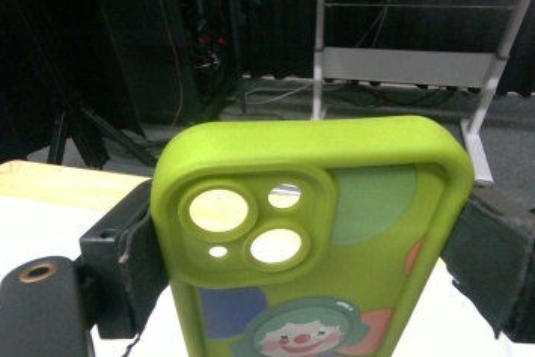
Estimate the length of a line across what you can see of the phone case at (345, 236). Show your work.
Physical size ≈ 7.0 cm
Edge pixels: (161, 241), (448, 234)
Apparent size = √((448 - 161)² + (241 - 234)²) = 287 px
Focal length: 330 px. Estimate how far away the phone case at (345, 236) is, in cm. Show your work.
Depth = focal length · physical size / apparent size = 330 · 7.0 / 287 = 8.0 cm
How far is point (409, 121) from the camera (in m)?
0.075
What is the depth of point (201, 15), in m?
1.815
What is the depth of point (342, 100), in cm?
190.0
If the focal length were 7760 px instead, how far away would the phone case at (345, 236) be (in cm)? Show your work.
Depth = focal length · physical size / apparent size = 7760 · 7.0 / 287 = 189.3 cm
